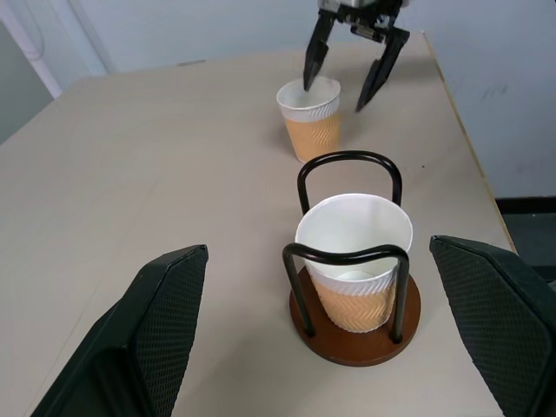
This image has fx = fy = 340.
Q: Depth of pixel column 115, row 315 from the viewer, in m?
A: It's 0.066 meters away.
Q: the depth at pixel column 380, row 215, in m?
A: Depth: 0.234 meters.
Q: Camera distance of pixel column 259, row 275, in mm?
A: Looks like 308 millimeters.
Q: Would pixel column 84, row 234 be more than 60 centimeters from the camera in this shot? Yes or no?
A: No.
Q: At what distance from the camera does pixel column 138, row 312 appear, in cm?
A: About 6.5 centimeters.
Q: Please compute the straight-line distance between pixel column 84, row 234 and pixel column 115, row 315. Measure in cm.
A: The distance is about 37.8 centimeters.
